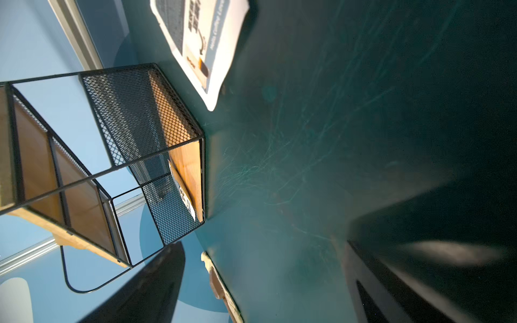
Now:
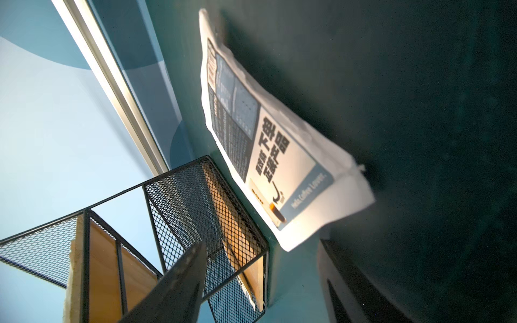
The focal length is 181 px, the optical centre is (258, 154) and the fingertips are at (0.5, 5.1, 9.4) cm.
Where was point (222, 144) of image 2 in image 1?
[164, 20]
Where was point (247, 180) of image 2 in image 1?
[183, 49]
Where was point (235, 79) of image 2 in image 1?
out of view
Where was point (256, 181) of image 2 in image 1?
[189, 41]
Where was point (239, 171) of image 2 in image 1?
[178, 43]
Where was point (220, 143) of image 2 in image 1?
[163, 19]
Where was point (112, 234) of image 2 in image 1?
[42, 123]
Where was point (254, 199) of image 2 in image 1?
[189, 70]
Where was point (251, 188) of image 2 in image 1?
[187, 56]
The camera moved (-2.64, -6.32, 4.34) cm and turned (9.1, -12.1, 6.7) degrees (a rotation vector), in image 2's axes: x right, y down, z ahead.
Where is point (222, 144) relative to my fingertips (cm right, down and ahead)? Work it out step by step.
Match in image 1: (164, 20)
Lens distortion: small, but non-square pixels can throw off triangulation
Depth by eye ≈ 15.2 cm
Right of the camera = (x - centre x) * depth / focal length = (222 - 258) * 15.2 / 181 = -3.0 cm
Down from the camera = (y - centre y) * depth / focal length = (144 - 154) * 15.2 / 181 = -0.8 cm
From the fingertips = (right, down, depth) - fingertips = (-3.0, -0.8, 15.2) - (0.5, 5.1, 9.4) = (-3.5, -5.9, 5.8) cm
Would the fingertips close on that exact spot? no
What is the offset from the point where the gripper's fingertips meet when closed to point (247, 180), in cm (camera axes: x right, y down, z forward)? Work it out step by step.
Match in image 1: (183, 49)
Lens distortion: small, but non-square pixels can throw off triangulation
Depth by eye ≈ 13.4 cm
Right of the camera = (x - centre x) * depth / focal length = (247 - 258) * 13.4 / 181 = -0.8 cm
Down from the camera = (y - centre y) * depth / focal length = (180 - 154) * 13.4 / 181 = 1.9 cm
From the fingertips = (right, down, depth) - fingertips = (-0.8, 1.9, 13.4) - (0.5, 5.1, 9.4) = (-1.3, -3.2, 4.0) cm
Would the fingertips close on that exact spot? no
